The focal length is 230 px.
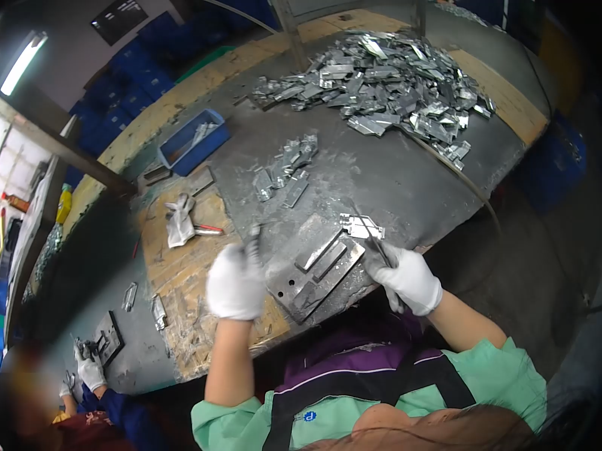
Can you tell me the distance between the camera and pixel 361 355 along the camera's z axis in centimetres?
28.6

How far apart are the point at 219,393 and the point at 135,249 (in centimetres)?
49.6

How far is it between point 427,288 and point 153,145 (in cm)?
93.8

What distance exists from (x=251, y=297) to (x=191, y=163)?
0.460 m

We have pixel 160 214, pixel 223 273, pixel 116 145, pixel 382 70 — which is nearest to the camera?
pixel 223 273

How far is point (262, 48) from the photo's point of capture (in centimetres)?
78.1

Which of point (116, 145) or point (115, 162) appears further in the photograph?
point (116, 145)

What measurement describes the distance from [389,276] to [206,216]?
0.422m

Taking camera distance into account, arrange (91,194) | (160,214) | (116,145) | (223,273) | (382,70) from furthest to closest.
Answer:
1. (116,145)
2. (91,194)
3. (160,214)
4. (382,70)
5. (223,273)

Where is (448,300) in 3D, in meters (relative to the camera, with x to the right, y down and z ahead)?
(0.214, 0.100, 0.269)

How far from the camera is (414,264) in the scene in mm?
283

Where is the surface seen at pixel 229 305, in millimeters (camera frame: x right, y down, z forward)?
(-92, 105, 279)

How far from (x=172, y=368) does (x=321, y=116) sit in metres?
0.721

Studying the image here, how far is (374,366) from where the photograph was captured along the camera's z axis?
0.838 feet

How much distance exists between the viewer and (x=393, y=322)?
1.420 ft

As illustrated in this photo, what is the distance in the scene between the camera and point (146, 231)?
557mm

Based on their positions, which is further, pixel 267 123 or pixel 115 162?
pixel 115 162

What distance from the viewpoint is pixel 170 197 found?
0.567 metres

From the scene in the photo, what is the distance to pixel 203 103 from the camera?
710mm

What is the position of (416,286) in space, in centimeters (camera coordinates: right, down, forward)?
(15.1, 7.6, 26.7)

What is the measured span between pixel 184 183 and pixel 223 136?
17.1 cm

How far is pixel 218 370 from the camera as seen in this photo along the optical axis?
27.6cm

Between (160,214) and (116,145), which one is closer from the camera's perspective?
(160,214)
